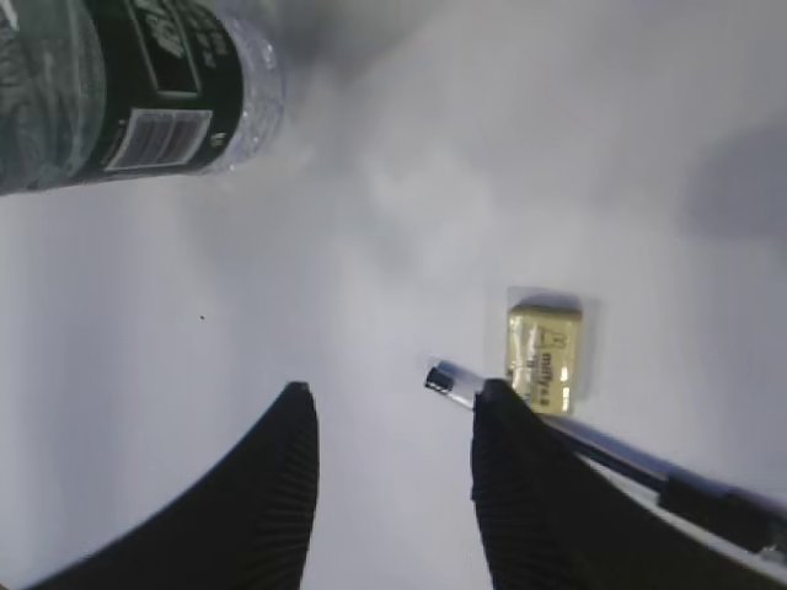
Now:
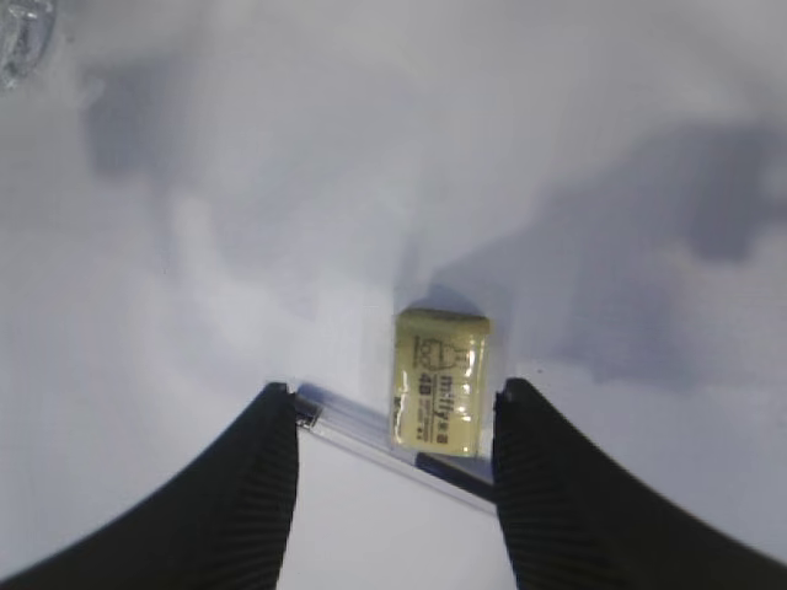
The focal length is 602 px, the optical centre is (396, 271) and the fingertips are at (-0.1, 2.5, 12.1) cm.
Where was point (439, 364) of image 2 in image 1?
[541, 344]
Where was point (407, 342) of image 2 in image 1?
[517, 328]
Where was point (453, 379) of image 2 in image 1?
[551, 355]
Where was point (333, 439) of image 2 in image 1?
[466, 403]
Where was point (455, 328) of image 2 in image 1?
[553, 318]
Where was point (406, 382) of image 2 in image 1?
[518, 358]
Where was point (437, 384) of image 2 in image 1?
[539, 359]
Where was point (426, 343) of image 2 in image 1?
[531, 329]
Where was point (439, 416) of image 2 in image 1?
[541, 384]
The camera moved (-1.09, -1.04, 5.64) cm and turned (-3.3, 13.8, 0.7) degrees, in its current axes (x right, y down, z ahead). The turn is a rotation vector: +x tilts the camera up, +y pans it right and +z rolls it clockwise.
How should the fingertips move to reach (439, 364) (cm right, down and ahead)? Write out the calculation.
Same point in image 1: (541, 344)
Lens distortion: small
Corrected for the turn = (541, 344) rotated by (3.3, -13.8, -0.7) degrees = (394, 306)
Parallax in y = 306 - 364 = -58 px
Pixels from centre = 306 - 271 = 35 px
Depth = (focal length · move down - pixels from centre · move ahead) / parallax = (602 · (-1.04) - 35 · 5.64) / (-58) = (-626.08 - 197.4) / (-58) = -823.48 / (-58) = 14.2 cm
Right of the camera = (x - centre x) · depth / focal length = (439 - 396) · 14.2 / 602 = 1.0 cm
Down from the camera = (y - centre y) · depth / focal length = (364 - 271) · 14.2 / 602 = 2.2 cm
Offset = (right, down, depth) - fingertips = (1.0, 2.2, 14.2) - (-0.1, 2.5, 12.1) = (1.1, -0.3, 2.1) cm
If I closed now, would that point be between the fingertips? no
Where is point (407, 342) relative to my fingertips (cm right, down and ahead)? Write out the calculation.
Same point in image 1: (517, 328)
Lens distortion: small
Corrected for the turn = (517, 328) rotated by (3.3, -13.8, -0.7) degrees = (371, 292)
Parallax in y = 292 - 342 = -50 px
Pixels from centre = 292 - 271 = 21 px
Depth = (focal length · move down - pixels from centre · move ahead) / parallax = (602 · (-1.04) - 21 · 5.64) / (-50) = (-626.08 - 118.44) / (-50) = -744.52 / (-50) = 14.9 cm
Right of the camera = (x - centre x) · depth / focal length = (407 - 396) · 14.9 / 602 = 0.3 cm
Down from the camera = (y - centre y) · depth / focal length = (342 - 271) · 14.9 / 602 = 1.8 cm
Offset = (right, down, depth) - fingertips = (0.3, 1.8, 14.9) - (-0.1, 2.5, 12.1) = (0.4, -0.7, 2.8) cm
If I closed now, would that point be between the fingertips? no
